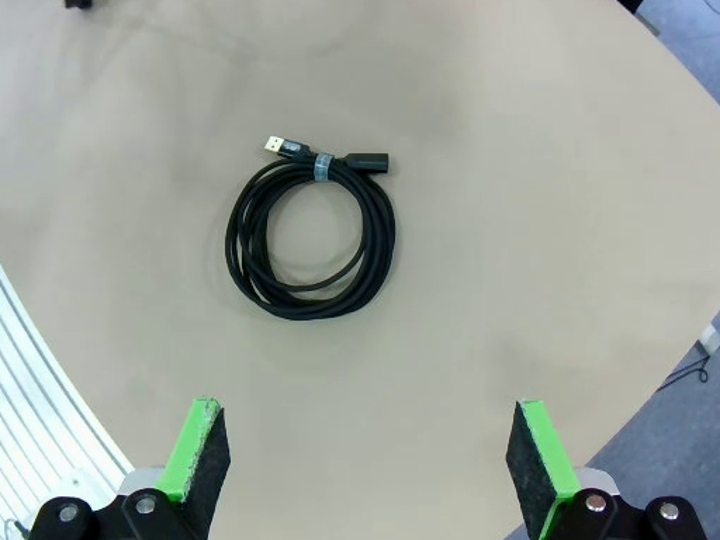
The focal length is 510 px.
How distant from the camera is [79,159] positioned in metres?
0.410

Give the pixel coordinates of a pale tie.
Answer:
[318, 163]

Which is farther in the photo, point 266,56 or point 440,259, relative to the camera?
point 266,56

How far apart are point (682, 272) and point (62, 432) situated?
2.235 feet

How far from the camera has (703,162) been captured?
0.373m

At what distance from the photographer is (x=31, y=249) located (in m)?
0.404

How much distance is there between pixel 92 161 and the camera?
0.409 m

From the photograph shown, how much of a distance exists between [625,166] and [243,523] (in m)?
0.424

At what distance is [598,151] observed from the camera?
38.1 cm

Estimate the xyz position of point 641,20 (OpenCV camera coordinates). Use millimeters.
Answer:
(884, -788, 1296)

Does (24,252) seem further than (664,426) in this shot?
No

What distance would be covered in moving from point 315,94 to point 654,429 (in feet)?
4.204

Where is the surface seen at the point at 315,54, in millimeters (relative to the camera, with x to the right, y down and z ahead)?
(-37, -183, 405)

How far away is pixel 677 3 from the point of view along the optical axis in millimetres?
1303

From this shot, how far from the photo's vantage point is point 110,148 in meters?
0.409

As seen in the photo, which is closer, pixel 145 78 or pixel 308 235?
pixel 308 235

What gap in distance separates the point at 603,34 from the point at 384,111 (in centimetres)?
21.9

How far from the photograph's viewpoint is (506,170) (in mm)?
384
